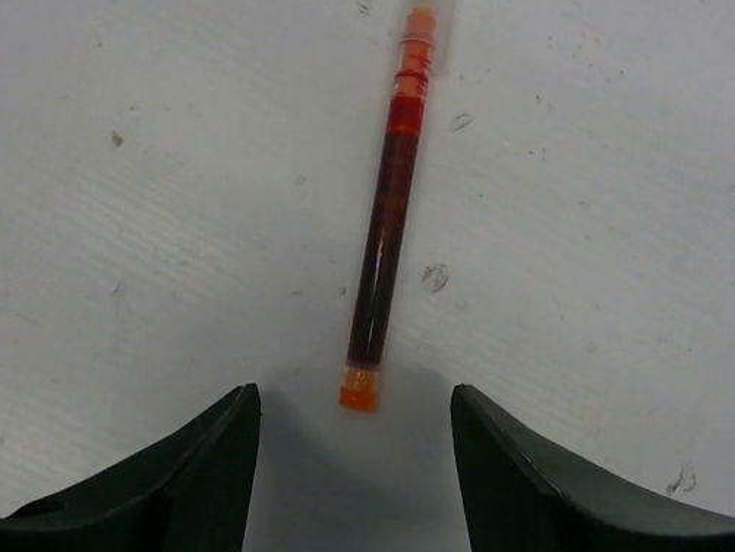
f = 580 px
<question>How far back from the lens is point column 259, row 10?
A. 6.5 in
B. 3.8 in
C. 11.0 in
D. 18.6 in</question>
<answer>A</answer>
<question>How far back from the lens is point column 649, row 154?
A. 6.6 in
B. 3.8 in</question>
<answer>A</answer>
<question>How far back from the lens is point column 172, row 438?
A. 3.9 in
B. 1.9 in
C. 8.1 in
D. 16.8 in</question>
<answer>A</answer>
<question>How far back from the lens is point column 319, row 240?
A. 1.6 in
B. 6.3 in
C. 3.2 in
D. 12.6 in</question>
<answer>B</answer>
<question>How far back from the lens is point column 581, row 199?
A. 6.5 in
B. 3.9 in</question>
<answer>A</answer>
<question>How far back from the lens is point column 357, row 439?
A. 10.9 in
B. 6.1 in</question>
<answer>B</answer>
